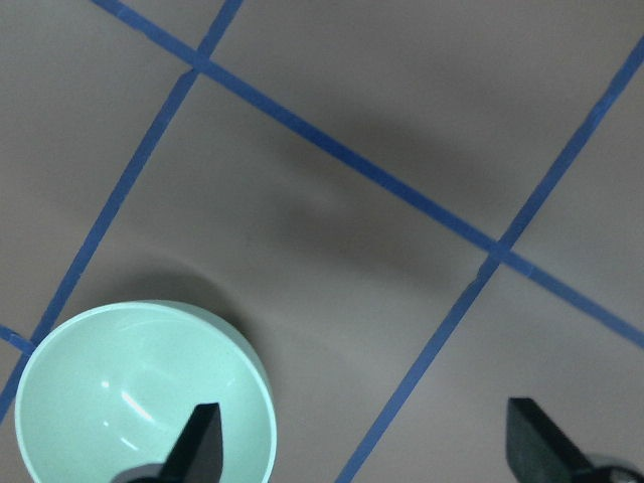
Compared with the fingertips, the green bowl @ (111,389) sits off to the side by 15.6 cm left.
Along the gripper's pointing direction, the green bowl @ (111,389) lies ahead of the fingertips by 14.5 cm.
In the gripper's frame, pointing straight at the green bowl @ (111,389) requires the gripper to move down.
